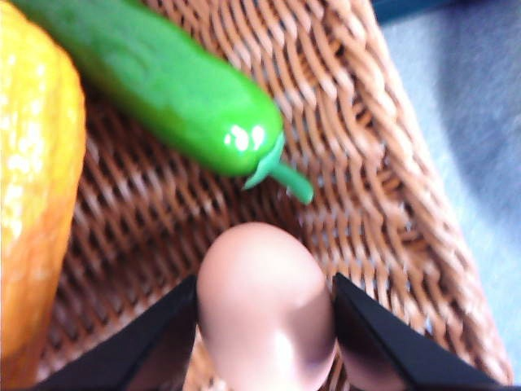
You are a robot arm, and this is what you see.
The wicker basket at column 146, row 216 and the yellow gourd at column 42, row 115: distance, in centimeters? 5.3 cm
